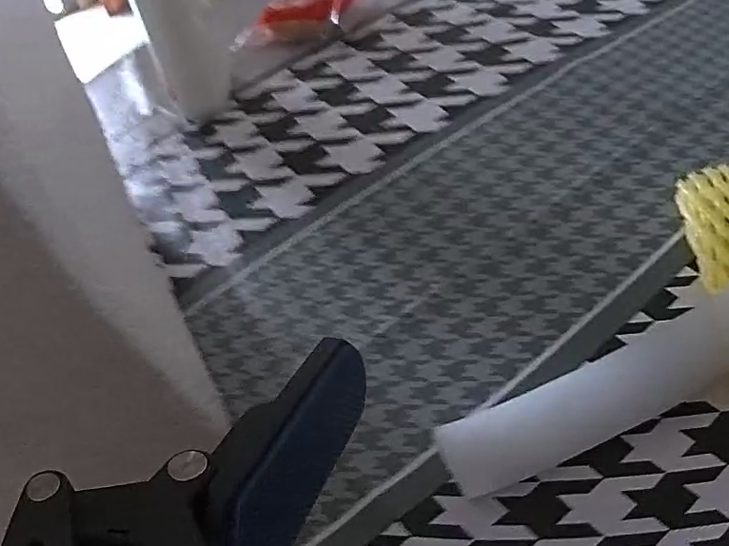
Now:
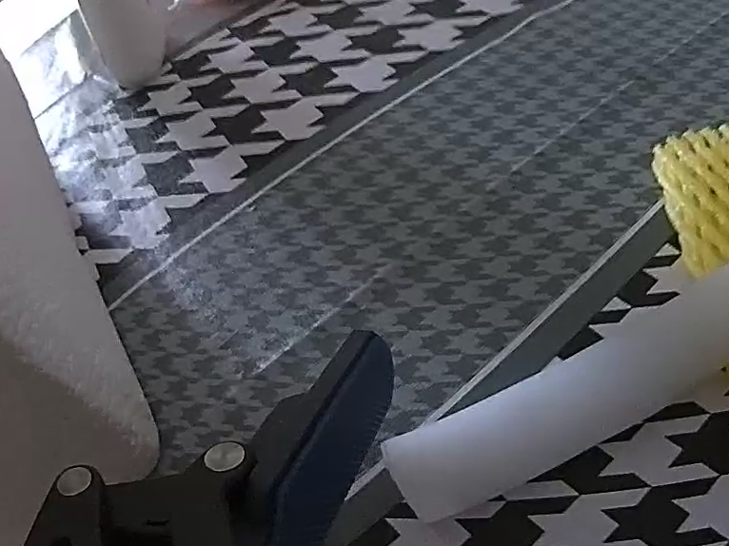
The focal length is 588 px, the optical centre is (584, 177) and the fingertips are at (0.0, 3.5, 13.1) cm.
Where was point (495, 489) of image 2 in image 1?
[529, 471]
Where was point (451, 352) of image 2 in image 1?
[496, 356]
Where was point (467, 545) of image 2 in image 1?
[504, 519]
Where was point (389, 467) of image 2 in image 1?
[440, 451]
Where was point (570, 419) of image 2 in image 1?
[595, 413]
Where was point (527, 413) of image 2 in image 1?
[559, 407]
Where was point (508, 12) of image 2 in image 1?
[549, 60]
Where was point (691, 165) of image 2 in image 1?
[709, 196]
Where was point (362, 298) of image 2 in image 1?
[418, 309]
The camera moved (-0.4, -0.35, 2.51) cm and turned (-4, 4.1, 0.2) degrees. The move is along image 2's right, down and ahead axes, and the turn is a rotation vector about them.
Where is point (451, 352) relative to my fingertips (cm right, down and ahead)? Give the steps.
In image 1: (496, 356)
Lens distortion: small
With the camera's turn undone = (496, 356) rotated by (4, -4.1, -0.2) degrees = (455, 314)
Disparity in y = 314 - 352 = -38 px
Pixels from centre = 314 - 177 = 137 px
Depth = (focal length * move down - pixels from centre * move ahead) / disparity = (588 * (-0.35) - 137 * 2.51) / (-38) = (-205.8 - 343.87) / (-38) = -549.67 / (-38) = 14.5 cm
Right of the camera ≈ -3.4 cm
Down from the camera ≈ 4.6 cm
From the fingertips = (right, down, depth) - fingertips = (-3.4, 4.6, 14.5) - (0.0, 3.5, 13.1) = (-3.4, 1.1, 1.4) cm
Between the fingers? maybe
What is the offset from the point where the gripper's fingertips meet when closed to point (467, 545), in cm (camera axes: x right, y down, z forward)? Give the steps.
In image 1: (504, 519)
Lens distortion: too large to triangulate
Depth ≈ 11.1 cm
Right of the camera ≈ -2.6 cm
Down from the camera ≈ 8.2 cm
From the fingertips = (right, down, depth) - fingertips = (-2.6, 8.2, 11.1) - (0.0, 3.5, 13.1) = (-2.6, 4.7, -2.0) cm
Between the fingers? no
